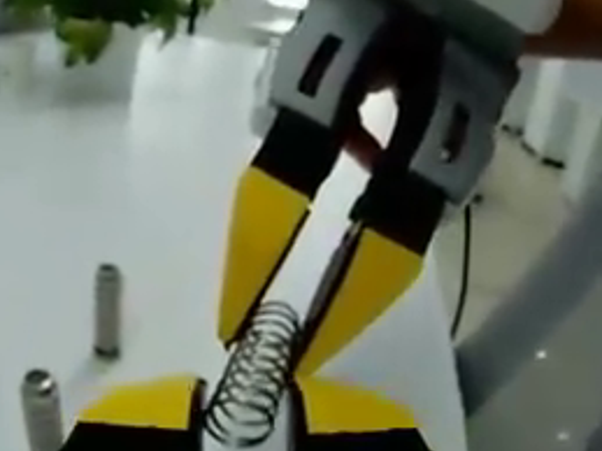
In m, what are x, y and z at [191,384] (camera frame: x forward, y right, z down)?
(0.105, -0.024, 0.036)

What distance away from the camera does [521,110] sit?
15.227 ft

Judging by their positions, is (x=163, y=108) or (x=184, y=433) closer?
(x=184, y=433)

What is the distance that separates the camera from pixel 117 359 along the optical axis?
0.254m

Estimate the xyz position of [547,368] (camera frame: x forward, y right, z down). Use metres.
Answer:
(0.280, 0.157, 0.096)

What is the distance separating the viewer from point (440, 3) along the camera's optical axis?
0.154m

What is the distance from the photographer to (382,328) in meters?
0.332

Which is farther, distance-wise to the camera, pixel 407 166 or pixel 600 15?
pixel 600 15

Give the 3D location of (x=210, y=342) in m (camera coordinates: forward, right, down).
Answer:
(0.286, -0.053, 0.071)

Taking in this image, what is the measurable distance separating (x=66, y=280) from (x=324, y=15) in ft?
0.816

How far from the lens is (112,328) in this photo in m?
0.249

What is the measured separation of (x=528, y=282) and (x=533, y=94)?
496.1 centimetres

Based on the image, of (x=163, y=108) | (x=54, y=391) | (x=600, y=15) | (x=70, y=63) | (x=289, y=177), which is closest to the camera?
(x=289, y=177)

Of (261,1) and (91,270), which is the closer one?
(91,270)

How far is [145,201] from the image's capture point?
1.440 feet

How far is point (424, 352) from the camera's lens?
316mm

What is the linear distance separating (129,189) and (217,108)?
40.4 centimetres

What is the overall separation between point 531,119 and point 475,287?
319.6 cm

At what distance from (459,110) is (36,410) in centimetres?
18.8

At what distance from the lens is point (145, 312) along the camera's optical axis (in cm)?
29.8

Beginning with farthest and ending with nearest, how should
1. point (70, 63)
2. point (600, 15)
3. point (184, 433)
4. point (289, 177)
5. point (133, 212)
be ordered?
point (70, 63) > point (133, 212) > point (600, 15) > point (289, 177) > point (184, 433)

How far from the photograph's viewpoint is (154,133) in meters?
0.627

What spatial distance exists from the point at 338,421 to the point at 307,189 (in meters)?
0.070
